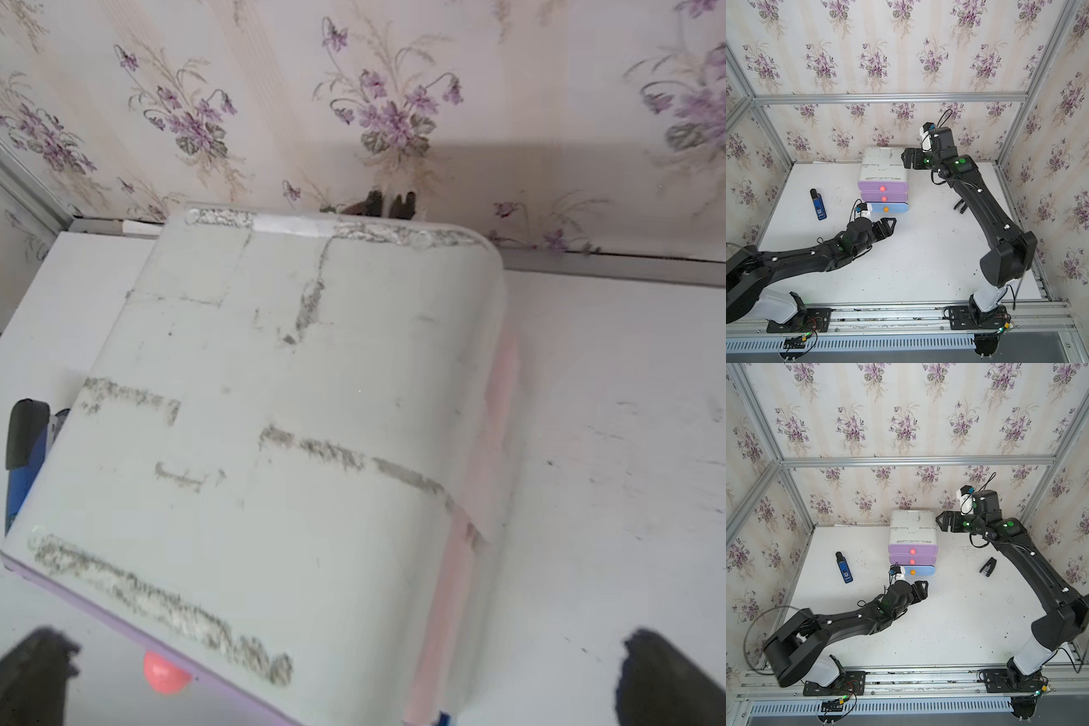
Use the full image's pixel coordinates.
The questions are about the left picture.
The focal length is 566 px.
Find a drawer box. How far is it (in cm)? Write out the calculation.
Pixel: (288, 449)
Edges: (205, 674), (436, 224)
Apparent size = sqrt((436 - 205)^2 + (674 - 224)^2) = 506 px
True size ≈ 19.7 cm
Distance from the camera = focal length * true size / apparent size = 566 * 19.7 / 506 = 22.0 cm
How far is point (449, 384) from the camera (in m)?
0.230
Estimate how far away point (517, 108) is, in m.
0.421
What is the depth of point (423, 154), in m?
0.483
